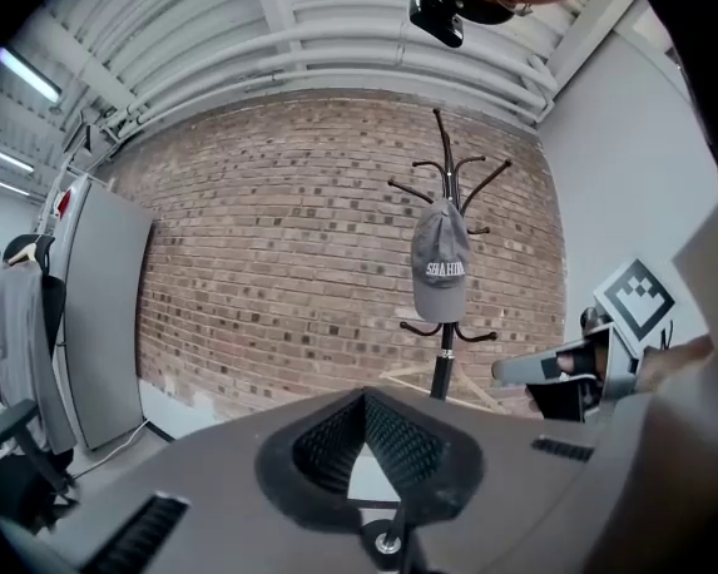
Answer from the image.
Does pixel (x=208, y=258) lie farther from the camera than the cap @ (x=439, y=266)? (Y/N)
Y
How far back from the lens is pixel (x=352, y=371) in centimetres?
approximately 81.5 centimeters
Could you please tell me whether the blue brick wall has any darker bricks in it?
Yes, but the wall is reddish-brown, not blue.
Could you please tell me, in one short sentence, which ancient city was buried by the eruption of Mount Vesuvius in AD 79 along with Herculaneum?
Pompeii was buried along with Herculaneum.
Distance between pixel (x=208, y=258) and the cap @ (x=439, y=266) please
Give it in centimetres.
approximately 113.8 centimeters
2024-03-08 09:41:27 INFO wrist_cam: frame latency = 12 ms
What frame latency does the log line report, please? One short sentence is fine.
The reported frame latency is 12 ms.
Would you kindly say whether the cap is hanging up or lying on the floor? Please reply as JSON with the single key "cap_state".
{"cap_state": "hanging up"}
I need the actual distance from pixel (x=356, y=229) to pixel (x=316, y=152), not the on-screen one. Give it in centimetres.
approximately 55.3 centimeters
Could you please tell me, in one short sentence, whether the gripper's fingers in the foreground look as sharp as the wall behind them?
No, the gripper's fingers look blurrier than the wall.
